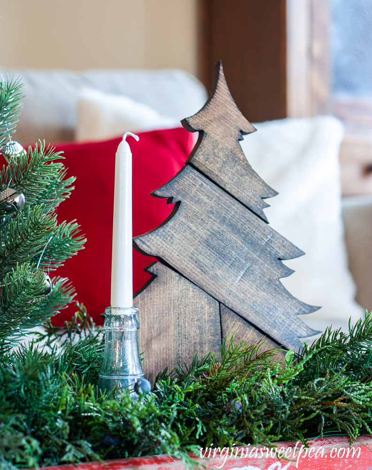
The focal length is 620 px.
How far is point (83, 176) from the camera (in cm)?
100.4
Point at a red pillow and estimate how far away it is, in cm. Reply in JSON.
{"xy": [100, 208], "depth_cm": 99.3}
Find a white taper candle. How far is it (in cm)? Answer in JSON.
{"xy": [122, 229], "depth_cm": 64.1}
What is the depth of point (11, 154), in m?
0.701
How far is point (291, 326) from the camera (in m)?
0.768
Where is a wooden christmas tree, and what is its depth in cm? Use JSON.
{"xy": [218, 248], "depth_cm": 74.1}
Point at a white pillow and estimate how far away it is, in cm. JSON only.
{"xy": [308, 212], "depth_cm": 126.8}
